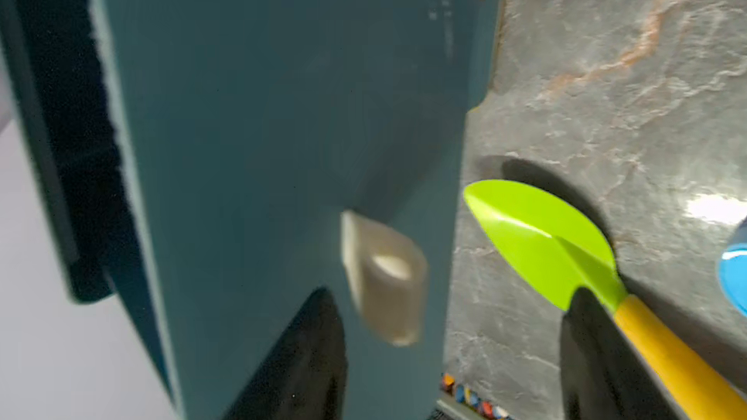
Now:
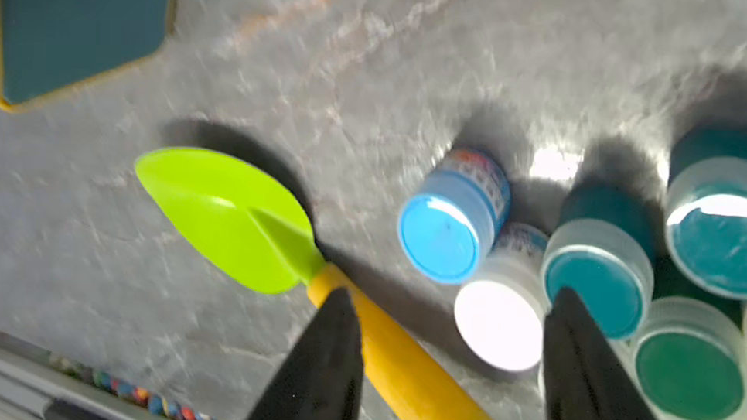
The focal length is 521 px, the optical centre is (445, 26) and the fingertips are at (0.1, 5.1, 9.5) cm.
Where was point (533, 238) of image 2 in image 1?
out of view
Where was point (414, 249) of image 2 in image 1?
[735, 293]
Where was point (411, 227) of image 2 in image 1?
[732, 272]
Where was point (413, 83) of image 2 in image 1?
[718, 139]
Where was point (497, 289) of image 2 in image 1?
out of view
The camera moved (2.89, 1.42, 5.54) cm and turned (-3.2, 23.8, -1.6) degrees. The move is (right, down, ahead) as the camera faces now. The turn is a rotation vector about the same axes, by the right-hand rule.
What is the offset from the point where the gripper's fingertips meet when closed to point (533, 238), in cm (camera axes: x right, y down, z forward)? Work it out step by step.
In image 1: out of view, so can't triangulate
Depth ≈ 19.8 cm
Right of the camera ≈ 3.3 cm
Down from the camera ≈ 7.5 cm
From the fingertips = (right, down, depth) − fingertips = (3.3, 7.5, 19.8) − (0.1, 5.1, 9.5) = (3.2, 2.4, 10.3) cm
If I closed now, would that point be between the fingertips? no
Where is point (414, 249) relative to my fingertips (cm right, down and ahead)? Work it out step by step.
In image 1: (735, 293)
Lens distortion: small
With the camera's turn undone = (735, 293) rotated by (3.2, -23.8, 1.6) degrees = (484, 232)
Parallax in x = 484 − 414 = 70 px
Pixels from centre = 484 − 445 = 39 px
Depth = (focal length × move right − pixels from centre × move ahead) ÷ parallax = (521 × 2.89 − 39 × 5.54) ÷ 70 = (1505.69 − 216.06) ÷ 70 = 1289.63 ÷ 70 = 18.4 cm
Right of the camera ≈ -1.1 cm
Down from the camera ≈ 7.3 cm
From the fingertips = (right, down, depth) − fingertips = (-1.1, 7.3, 18.4) − (0.1, 5.1, 9.5) = (-1.2, 2.2, 8.9) cm
If I closed now, would that point be between the fingertips? no
